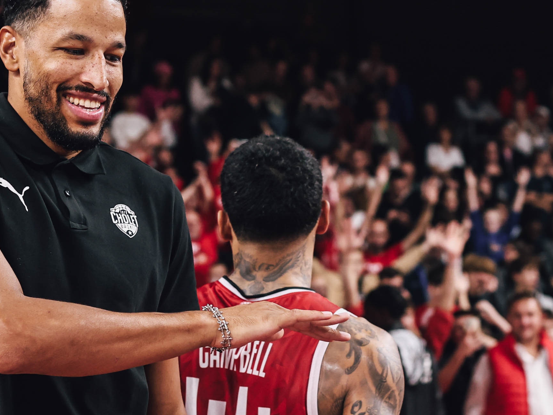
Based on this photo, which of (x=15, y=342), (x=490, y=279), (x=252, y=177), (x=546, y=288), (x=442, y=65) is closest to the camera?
(x=15, y=342)

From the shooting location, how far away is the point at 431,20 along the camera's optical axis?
1919 centimetres

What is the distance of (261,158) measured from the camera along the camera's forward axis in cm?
307

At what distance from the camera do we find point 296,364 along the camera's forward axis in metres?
2.85

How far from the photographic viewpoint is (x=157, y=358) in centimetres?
225

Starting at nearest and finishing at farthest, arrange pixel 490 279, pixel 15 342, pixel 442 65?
pixel 15 342
pixel 490 279
pixel 442 65

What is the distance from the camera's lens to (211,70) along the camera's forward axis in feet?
44.8

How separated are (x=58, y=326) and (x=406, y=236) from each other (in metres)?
9.19

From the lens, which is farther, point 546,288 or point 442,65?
point 442,65

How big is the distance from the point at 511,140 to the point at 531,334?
6985 millimetres

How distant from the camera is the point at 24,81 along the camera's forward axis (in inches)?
99.3

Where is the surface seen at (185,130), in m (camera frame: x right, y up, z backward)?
(-1.05, 0.89, -13.59)

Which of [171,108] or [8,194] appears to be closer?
[8,194]

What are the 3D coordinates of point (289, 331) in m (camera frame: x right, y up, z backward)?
(0.03, -0.29, -2.77)

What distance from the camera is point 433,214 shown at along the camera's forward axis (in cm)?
1147

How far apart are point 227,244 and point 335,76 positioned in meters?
6.11

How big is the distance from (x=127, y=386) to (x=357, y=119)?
1288cm

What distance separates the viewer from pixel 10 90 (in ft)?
8.57

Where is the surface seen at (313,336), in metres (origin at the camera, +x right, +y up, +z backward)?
(0.08, -0.29, -2.60)

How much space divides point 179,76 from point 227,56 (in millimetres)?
786

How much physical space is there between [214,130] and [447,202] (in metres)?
2.54

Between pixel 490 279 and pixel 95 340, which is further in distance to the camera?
pixel 490 279

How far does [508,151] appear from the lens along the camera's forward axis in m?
14.2
